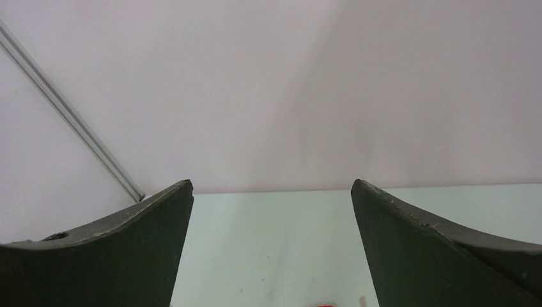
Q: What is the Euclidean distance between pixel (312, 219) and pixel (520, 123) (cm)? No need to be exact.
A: The estimated distance from pixel (520, 123) to pixel (312, 219) is 44 cm.
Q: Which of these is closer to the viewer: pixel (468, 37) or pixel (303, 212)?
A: Checking pixel (468, 37) against pixel (303, 212), the one with less depth is pixel (468, 37).
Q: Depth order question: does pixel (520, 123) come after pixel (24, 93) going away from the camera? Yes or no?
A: No.
